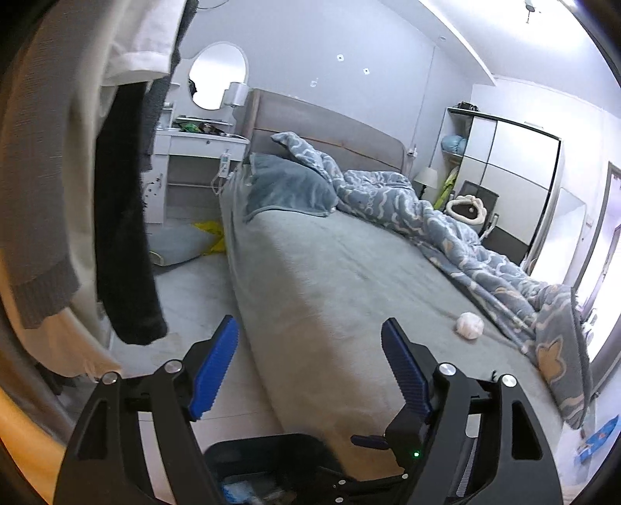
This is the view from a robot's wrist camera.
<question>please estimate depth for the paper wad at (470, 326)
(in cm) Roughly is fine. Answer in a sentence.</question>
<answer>Seen from the camera, the paper wad at (470, 326) lies at a depth of 43 centimeters.</answer>
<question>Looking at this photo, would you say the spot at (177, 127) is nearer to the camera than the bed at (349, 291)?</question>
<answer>no</answer>
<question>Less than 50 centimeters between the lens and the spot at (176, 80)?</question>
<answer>no</answer>
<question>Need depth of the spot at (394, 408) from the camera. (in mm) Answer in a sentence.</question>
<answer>The depth of the spot at (394, 408) is 277 millimeters.</answer>
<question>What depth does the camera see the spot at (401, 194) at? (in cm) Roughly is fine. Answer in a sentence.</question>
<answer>The camera sees the spot at (401, 194) at a depth of 105 centimeters.</answer>
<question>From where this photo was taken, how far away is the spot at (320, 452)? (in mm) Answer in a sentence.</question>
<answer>Looking through the camera, the spot at (320, 452) is about 317 millimeters away.</answer>
